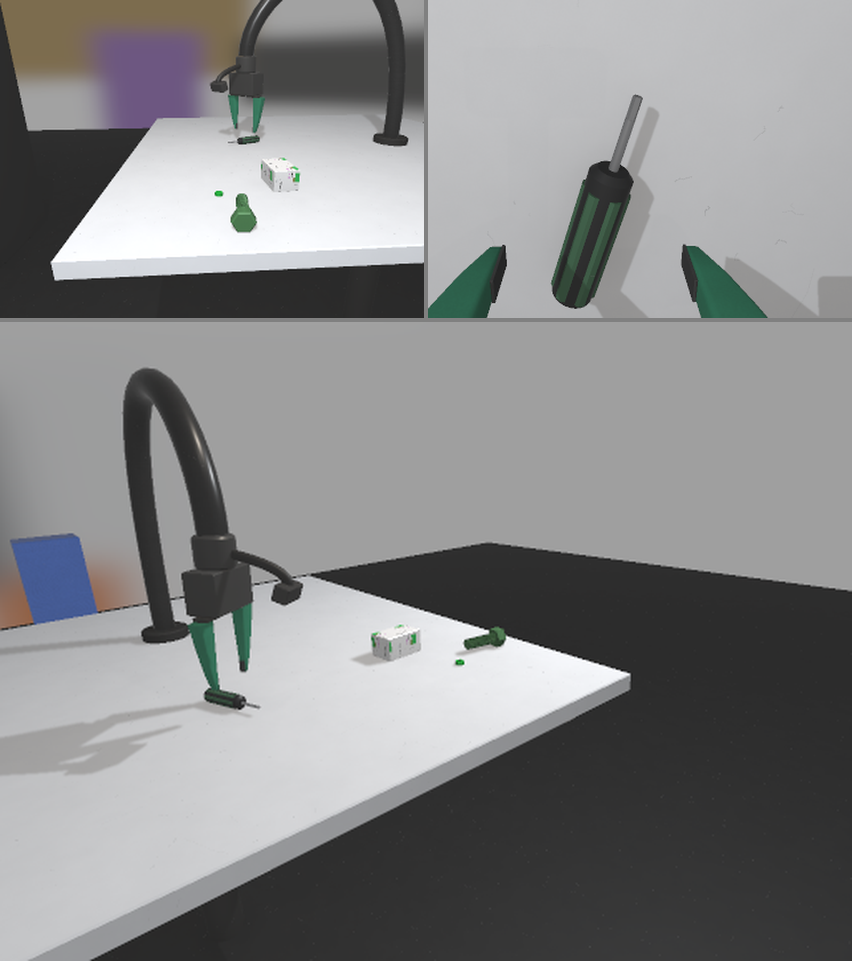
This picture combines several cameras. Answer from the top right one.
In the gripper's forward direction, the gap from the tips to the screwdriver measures 0.8 inches.
